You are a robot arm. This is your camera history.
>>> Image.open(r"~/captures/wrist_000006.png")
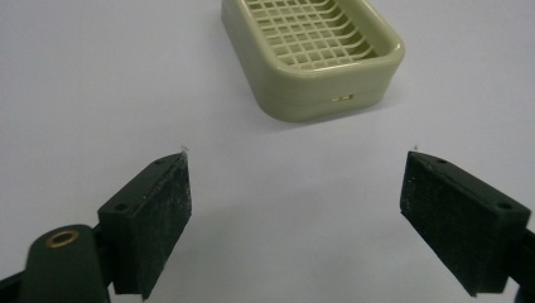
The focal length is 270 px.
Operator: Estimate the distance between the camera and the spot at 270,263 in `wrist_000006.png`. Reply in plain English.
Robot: Along the camera's viewing axis, the spot at 270,263 in `wrist_000006.png` is 11.6 cm out.
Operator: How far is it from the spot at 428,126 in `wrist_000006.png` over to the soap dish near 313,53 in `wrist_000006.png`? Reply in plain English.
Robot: Between the spot at 428,126 in `wrist_000006.png` and the soap dish near 313,53 in `wrist_000006.png`, the distance is 8.3 cm.
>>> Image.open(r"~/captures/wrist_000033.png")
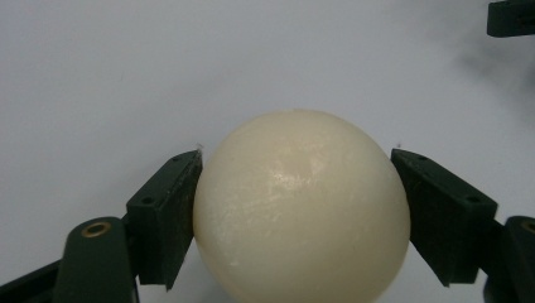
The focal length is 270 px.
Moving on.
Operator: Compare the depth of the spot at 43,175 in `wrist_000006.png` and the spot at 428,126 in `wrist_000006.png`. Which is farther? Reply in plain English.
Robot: From the camera's viewpoint, the farther of the spot at 43,175 in `wrist_000006.png` and the spot at 428,126 in `wrist_000006.png` is the spot at 428,126 in `wrist_000006.png`.
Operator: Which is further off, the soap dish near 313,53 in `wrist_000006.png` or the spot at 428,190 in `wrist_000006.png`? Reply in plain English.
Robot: Comparing how far the soap dish near 313,53 in `wrist_000006.png` and the spot at 428,190 in `wrist_000006.png` are from the camera, the farther is the soap dish near 313,53 in `wrist_000006.png`.
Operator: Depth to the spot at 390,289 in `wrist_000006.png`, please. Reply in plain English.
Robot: The distance between the lens and the spot at 390,289 in `wrist_000006.png` is 11.5 cm.
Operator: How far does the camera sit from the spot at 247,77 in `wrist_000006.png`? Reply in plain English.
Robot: The distance between the camera and the spot at 247,77 in `wrist_000006.png` comes out to 17.2 cm.
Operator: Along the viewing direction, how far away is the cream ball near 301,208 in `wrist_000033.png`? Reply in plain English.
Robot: Looking through the camera, the cream ball near 301,208 in `wrist_000033.png` is about 7.0 cm away.
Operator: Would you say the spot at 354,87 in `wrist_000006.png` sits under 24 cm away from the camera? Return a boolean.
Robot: True
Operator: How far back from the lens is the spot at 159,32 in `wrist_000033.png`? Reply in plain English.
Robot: The estimated depth of the spot at 159,32 in `wrist_000033.png` from the camera is 20.6 cm.
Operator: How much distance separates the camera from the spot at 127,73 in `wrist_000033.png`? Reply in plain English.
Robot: The distance between the lens and the spot at 127,73 in `wrist_000033.png` is 18.5 cm.
